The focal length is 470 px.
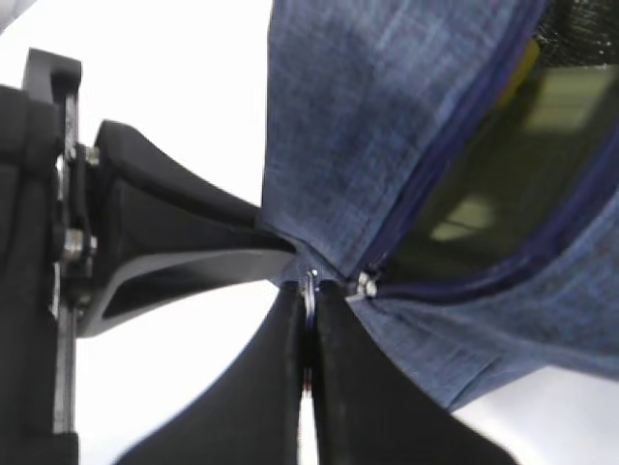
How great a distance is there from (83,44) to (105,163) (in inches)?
17.39

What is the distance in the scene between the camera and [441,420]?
65 mm

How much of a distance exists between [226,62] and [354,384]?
39.5cm

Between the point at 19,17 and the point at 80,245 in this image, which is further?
the point at 19,17

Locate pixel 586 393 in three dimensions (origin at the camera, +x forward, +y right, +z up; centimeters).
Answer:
(21.1, 12.1, -7.9)

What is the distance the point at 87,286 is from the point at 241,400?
95mm

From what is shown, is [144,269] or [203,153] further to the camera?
[203,153]

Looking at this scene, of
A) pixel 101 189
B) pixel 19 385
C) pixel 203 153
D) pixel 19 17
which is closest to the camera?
pixel 19 385

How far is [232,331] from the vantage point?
286 millimetres

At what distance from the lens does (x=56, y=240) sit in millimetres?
133

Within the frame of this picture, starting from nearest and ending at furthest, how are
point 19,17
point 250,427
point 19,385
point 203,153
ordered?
point 250,427
point 19,385
point 203,153
point 19,17

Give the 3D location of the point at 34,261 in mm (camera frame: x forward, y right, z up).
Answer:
(123, -71, -12)

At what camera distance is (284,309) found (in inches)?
3.93

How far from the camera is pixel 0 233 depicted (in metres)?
0.118

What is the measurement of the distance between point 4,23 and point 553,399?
0.708 metres

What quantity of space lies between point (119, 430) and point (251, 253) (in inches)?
6.87

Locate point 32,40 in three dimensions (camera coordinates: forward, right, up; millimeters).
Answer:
(556, -325, 204)

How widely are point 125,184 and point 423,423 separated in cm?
11.9

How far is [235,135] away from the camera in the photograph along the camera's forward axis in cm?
36.9

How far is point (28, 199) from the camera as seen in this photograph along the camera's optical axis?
12.7 cm

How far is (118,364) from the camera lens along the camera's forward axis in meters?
0.296

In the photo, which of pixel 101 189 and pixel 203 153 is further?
pixel 203 153

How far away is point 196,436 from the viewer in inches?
2.39
